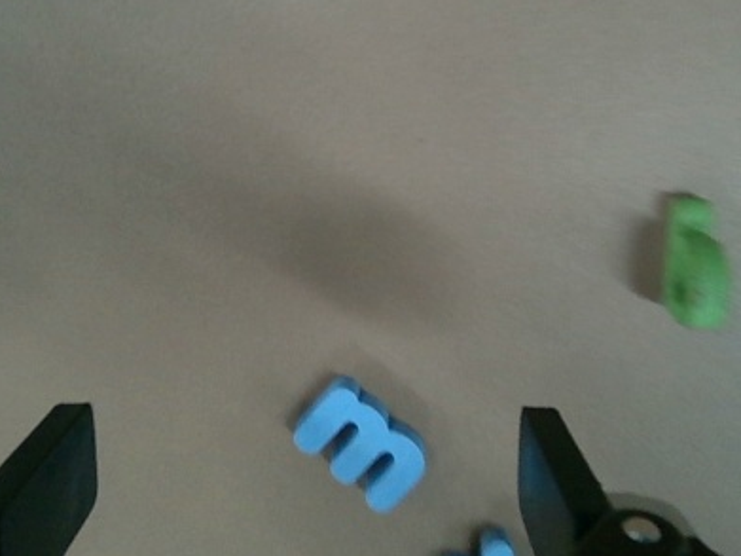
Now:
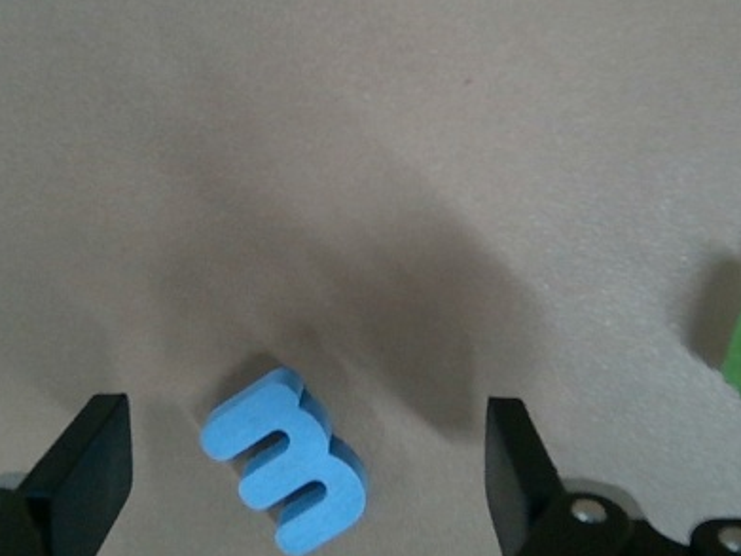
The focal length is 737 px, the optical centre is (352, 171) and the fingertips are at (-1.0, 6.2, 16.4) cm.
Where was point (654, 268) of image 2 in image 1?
[591, 238]
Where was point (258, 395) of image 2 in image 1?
[328, 400]
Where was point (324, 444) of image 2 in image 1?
[384, 425]
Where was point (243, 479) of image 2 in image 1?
[332, 463]
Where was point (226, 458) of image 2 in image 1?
[316, 451]
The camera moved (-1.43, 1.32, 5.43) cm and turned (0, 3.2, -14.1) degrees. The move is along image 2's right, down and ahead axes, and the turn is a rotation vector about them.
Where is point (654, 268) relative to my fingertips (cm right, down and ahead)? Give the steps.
In image 1: (591, 238)
Lens distortion: small
Without the rotation = (591, 238) rotated by (0, -3.2, 14.1) degrees = (524, 287)
Parallax in x = 524 - 654 = -130 px
Pixels from centre = 524 - 352 = 172 px
Depth = (focal length · move right - pixels from centre · move ahead) / parallax = (737 · (-1.43) - 172 · 5.43) / (-130) = (-1053.91 - 933.96) / (-130) = -1987.87 / (-130) = 15.3 cm
Right of the camera = (x - centre x) · depth / focal length = (654 - 352) · 15.3 / 737 = 6.3 cm
Down from the camera = (y - centre y) · depth / focal length = (268 - 171) · 15.3 / 737 = 2.0 cm
From the fingertips = (right, down, depth) - fingertips = (6.3, 2.0, 15.3) - (-1.0, 6.2, 16.4) = (7.3, -4.2, -1.1) cm
Is that point where the fingertips would close? no
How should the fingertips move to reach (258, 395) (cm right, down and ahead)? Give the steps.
In image 1: (328, 400)
Lens distortion: small
Without the rotation = (328, 400) rotated by (0, -3.2, 14.1) degrees = (232, 383)
Parallax in x = 232 - 258 = -26 px
Pixels from centre = 232 - 352 = -120 px
Depth = (focal length · move right - pixels from centre · move ahead) / parallax = (737 · (-1.43) - (-120) · 5.43) / (-26) = (-1053.91 - (-651.6)) / (-26) = -402.31 / (-26) = 15.5 cm
Right of the camera = (x - centre x) · depth / focal length = (258 - 352) · 15.5 / 737 = -2.0 cm
Down from the camera = (y - centre y) · depth / focal length = (395 - 171) · 15.5 / 737 = 4.7 cm
From the fingertips = (right, down, depth) - fingertips = (-2.0, 4.7, 15.5) - (-1.0, 6.2, 16.4) = (-1.0, -1.5, -0.9) cm
Is that point where the fingertips would close? maybe
